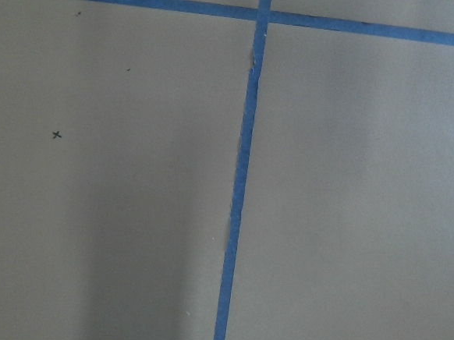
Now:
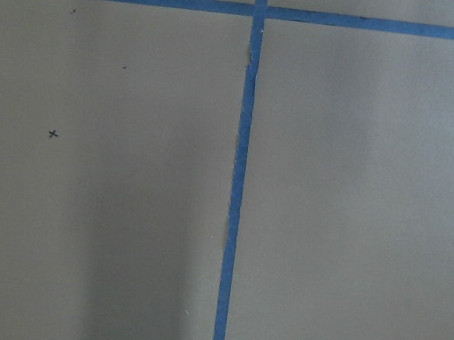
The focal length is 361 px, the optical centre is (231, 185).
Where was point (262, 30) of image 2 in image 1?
[265, 34]
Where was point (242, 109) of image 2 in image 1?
[244, 112]
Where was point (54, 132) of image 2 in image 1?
[57, 132]
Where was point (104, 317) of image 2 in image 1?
[106, 317]
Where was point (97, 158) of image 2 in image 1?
[100, 159]
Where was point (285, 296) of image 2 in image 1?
[286, 298]
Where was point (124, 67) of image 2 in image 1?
[128, 69]
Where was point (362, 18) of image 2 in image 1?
[364, 23]
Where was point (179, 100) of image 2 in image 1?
[182, 103]
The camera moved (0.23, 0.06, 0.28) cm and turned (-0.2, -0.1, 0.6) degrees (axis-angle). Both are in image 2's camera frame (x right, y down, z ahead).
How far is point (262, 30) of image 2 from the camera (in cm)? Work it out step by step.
In image 1: (265, 34)
Lens distortion: small
Corrected for the turn = (265, 34) rotated by (0.2, 0.1, -0.6) degrees = (264, 32)
Parallax in x = 264 - 262 = 2 px, too small to triangulate
Depth by eye ~ 30.8 cm
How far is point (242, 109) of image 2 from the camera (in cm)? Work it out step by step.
In image 1: (244, 112)
Lens distortion: small
Corrected for the turn = (244, 112) rotated by (0.2, 0.1, -0.6) degrees = (244, 111)
Parallax in x = 244 - 242 = 2 px, too small to triangulate
Depth by eye ~ 31.1 cm
